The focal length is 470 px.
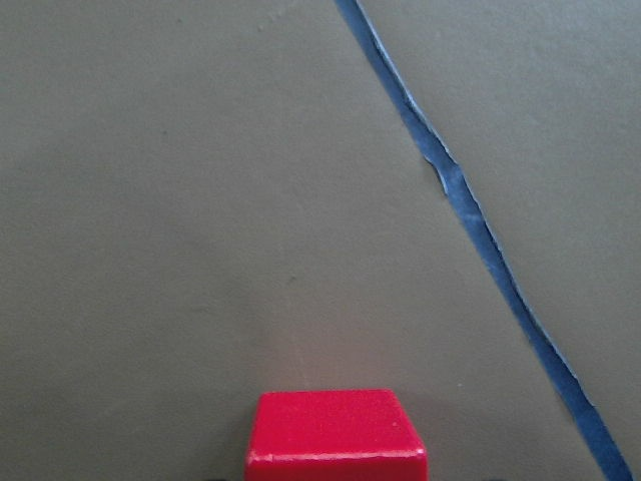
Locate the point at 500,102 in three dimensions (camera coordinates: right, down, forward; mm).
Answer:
(65, -51, 168)

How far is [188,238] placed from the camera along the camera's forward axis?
161 millimetres

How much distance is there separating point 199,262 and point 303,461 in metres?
0.079

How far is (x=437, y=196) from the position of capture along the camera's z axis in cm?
16.4

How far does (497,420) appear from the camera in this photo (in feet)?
0.538

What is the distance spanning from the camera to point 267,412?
0.440 feet

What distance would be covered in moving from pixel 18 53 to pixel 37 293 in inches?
3.29

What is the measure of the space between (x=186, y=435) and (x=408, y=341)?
0.081 m

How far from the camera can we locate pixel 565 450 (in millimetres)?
162

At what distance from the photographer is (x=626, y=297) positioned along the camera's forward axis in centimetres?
16.7

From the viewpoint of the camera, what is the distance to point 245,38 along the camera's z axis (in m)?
0.164

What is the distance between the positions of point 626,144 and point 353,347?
0.123 m

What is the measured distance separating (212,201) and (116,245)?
36 mm

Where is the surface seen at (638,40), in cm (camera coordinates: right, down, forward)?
(11.8, -7.5, 17.1)

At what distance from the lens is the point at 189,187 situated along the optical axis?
0.531ft

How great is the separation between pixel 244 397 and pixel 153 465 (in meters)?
0.037

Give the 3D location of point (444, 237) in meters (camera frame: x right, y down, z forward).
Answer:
(0.043, -0.002, 0.163)

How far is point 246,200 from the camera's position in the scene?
0.162 meters
